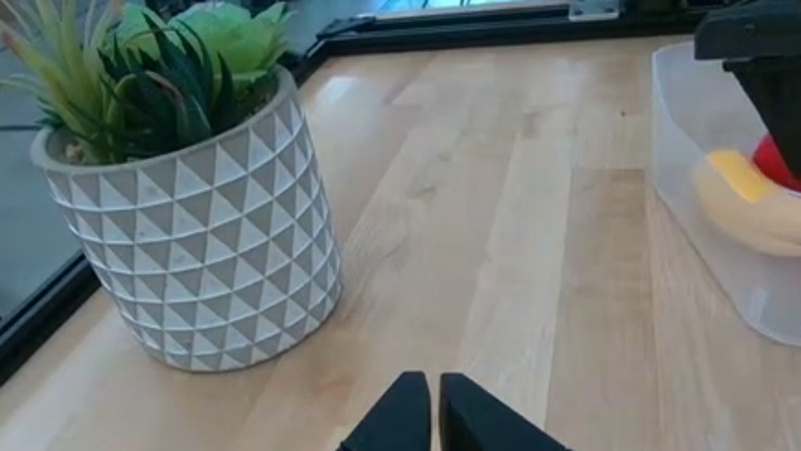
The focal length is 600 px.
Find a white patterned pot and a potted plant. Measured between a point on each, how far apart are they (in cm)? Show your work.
White patterned pot: pixel (199, 221), depth ≈ 27.1 cm
Potted plant: pixel (175, 155), depth ≈ 25.1 cm
Difference in the image plane ≈ 2.6 cm
Depth difference = 27.1 - 25.1 = 2.0 cm
Straight-line distance = sqrt(difference in the image plane^2 + depth difference^2) = sqrt(2.6^2 + 2.0^2) = 3.3 cm
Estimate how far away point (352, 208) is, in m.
0.444
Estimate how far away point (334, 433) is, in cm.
28.7
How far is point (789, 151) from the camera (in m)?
0.306
